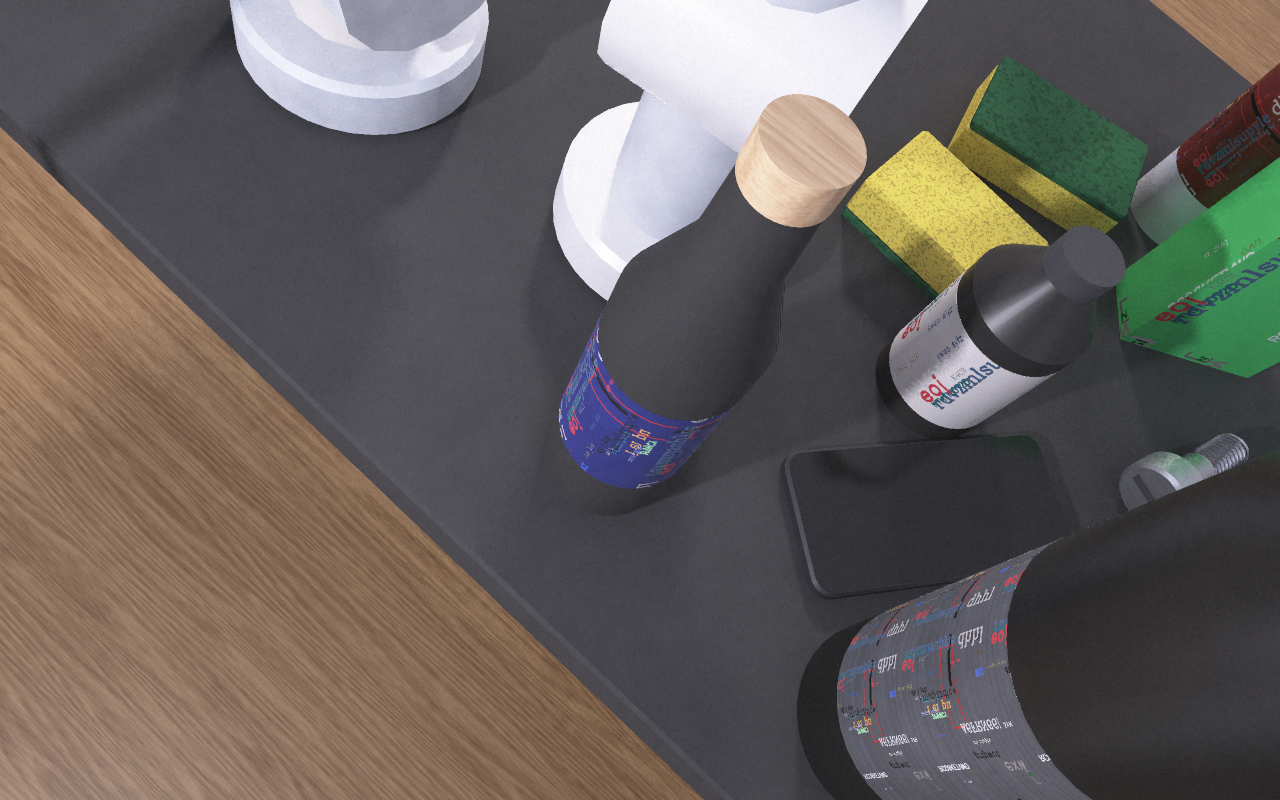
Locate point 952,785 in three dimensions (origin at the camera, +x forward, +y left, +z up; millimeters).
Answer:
(325, -107, -132)

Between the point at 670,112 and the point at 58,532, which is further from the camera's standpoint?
the point at 58,532

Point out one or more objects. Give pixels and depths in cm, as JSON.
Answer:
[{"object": "sponge", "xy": [933, 215], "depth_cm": 51.9}]

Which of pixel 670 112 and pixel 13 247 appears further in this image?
pixel 13 247

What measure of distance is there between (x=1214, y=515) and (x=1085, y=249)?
0.200 metres

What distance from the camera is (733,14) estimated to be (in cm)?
34.1

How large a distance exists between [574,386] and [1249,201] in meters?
0.374

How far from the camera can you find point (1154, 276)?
0.548 metres

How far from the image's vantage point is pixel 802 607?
1.447 ft

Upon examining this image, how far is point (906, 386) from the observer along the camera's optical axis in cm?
48.0

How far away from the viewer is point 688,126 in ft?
1.291

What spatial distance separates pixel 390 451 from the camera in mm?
419

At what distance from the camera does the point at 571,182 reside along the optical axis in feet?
1.514

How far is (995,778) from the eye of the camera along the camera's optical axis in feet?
0.990

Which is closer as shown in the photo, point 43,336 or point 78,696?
point 78,696

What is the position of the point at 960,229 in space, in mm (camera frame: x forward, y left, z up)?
(520, -176, 93)

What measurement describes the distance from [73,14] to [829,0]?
372 millimetres

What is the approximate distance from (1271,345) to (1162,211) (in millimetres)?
105
